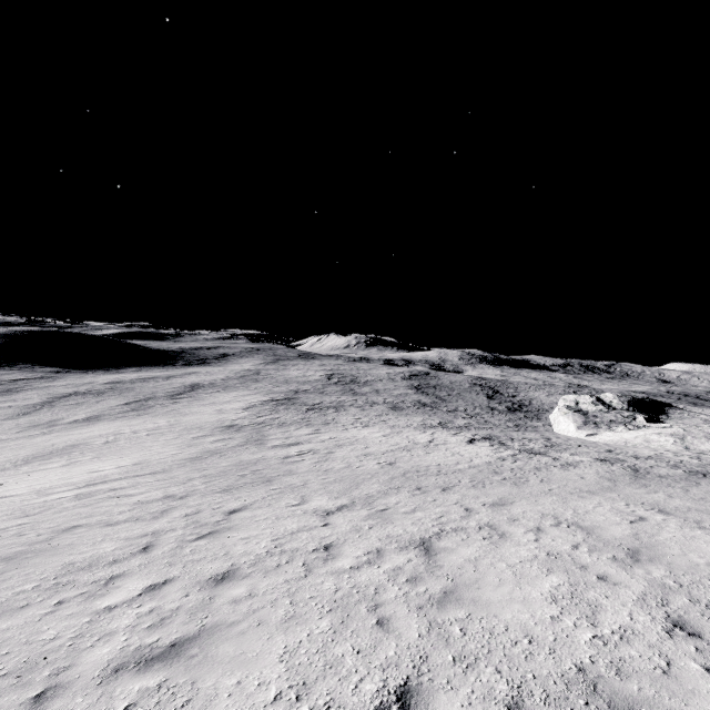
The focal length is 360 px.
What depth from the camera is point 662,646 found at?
14.9ft

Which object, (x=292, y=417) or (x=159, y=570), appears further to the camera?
(x=292, y=417)

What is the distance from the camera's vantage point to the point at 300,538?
8336mm

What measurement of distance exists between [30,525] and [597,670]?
13.2 meters

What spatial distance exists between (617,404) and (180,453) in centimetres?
4923

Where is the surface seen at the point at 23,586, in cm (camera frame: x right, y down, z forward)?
(-611, 427, 655)

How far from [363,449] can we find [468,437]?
11477 millimetres

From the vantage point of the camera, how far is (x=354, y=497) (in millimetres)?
11617

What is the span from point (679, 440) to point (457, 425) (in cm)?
1833

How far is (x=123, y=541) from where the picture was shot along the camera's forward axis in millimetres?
8445

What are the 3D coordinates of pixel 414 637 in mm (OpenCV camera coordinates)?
(812, 3862, 4855)

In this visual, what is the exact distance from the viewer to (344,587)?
6.18 metres

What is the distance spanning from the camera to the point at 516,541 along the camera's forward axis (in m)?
7.95

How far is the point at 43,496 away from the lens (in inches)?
529

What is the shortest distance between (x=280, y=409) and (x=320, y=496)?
36342 mm

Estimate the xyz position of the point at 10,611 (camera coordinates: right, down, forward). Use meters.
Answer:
(-5.59, 4.17, 5.77)

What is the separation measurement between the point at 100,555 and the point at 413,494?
28.2 feet

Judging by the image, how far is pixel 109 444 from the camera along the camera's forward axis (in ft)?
97.7

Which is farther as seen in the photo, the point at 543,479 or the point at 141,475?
the point at 141,475

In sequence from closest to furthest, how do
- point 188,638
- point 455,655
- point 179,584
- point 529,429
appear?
point 455,655, point 188,638, point 179,584, point 529,429

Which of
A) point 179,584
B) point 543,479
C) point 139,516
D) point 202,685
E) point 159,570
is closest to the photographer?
point 202,685

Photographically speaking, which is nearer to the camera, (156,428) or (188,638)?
(188,638)

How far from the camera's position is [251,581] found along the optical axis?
6.43 metres
